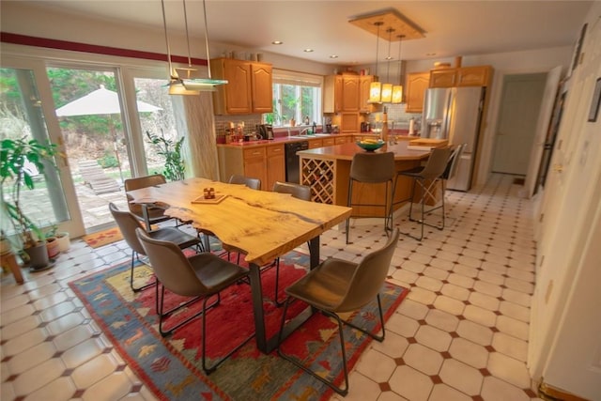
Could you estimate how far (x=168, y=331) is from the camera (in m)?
1.99

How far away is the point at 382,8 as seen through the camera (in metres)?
2.92

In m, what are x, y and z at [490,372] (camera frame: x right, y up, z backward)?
(1.09, -0.98, -1.67)

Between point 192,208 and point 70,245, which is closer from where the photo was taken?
point 192,208

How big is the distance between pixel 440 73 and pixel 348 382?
213 inches

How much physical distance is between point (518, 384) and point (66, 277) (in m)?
3.56

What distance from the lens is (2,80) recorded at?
9.28 ft

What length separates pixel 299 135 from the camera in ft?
20.3

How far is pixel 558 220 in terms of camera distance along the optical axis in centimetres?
201

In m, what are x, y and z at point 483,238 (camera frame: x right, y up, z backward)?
(2.14, -0.44, -3.41)

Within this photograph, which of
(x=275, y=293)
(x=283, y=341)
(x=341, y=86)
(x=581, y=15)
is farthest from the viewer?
(x=341, y=86)

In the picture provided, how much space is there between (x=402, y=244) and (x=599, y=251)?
199cm

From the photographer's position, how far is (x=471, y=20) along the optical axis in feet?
11.0

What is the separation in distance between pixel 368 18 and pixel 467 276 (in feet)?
8.88

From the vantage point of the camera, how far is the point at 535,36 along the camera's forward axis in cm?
405

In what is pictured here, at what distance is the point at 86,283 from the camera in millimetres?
2604

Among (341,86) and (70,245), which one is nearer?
(70,245)

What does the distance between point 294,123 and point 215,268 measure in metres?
4.72

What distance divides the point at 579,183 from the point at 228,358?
7.39 ft

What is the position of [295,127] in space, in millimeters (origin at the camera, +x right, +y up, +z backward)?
(-110, 1561, -6219)

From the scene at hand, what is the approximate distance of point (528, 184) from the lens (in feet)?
16.4

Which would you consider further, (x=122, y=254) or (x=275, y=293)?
(x=122, y=254)

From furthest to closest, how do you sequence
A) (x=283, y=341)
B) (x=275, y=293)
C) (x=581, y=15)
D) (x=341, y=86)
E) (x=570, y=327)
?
(x=341, y=86), (x=581, y=15), (x=275, y=293), (x=283, y=341), (x=570, y=327)
